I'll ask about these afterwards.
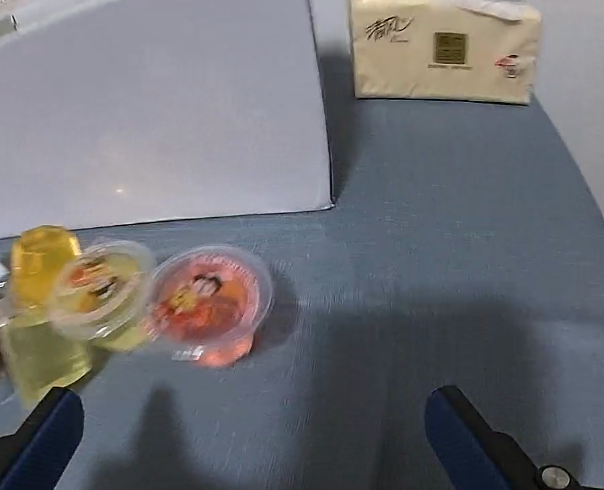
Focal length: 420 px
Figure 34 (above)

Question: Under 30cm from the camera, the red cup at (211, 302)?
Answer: Yep.

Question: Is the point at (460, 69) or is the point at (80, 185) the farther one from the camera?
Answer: point at (460, 69)

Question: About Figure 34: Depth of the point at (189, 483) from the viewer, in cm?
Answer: 11.9

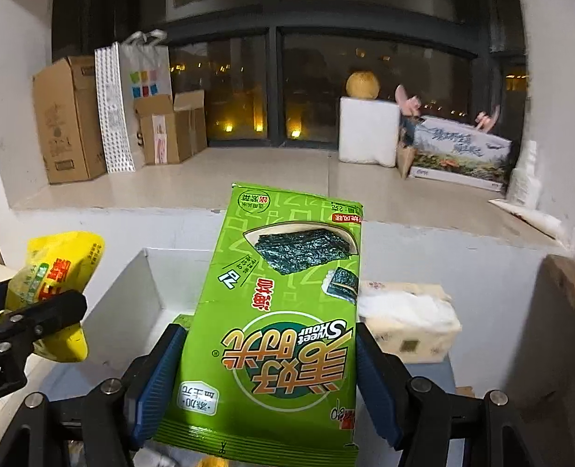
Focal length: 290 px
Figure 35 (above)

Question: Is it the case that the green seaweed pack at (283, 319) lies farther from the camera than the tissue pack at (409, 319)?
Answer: Nope.

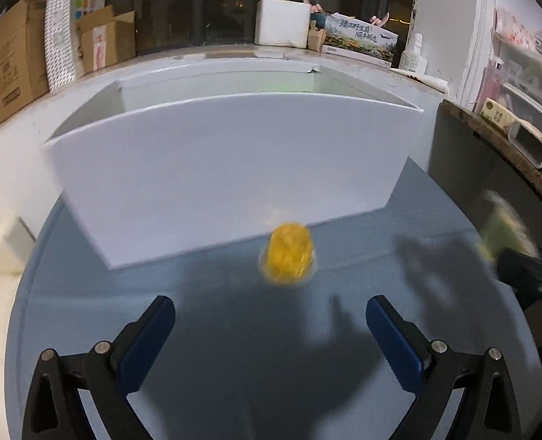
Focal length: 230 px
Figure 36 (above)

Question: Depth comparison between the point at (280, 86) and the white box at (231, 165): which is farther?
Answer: point at (280, 86)

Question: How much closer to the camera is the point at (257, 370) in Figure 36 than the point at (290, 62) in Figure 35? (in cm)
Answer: 71.0

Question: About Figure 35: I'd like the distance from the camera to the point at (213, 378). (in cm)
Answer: 9.1

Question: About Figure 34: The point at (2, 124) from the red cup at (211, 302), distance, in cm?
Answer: 14.2

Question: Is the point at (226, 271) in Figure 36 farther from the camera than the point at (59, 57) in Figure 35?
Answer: Nope.

